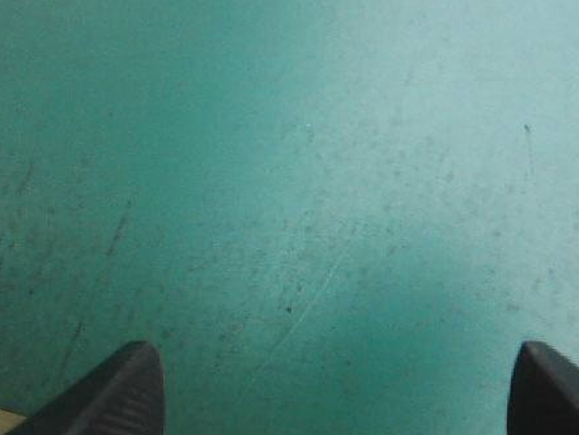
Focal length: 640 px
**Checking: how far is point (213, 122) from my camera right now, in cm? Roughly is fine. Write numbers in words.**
Twenty-seven centimetres.

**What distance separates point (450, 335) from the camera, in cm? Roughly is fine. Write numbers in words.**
Twenty-five centimetres.

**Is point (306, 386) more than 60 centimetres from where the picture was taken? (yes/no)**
No.

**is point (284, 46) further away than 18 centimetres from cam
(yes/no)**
Yes.

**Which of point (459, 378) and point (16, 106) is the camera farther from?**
Point (16, 106).

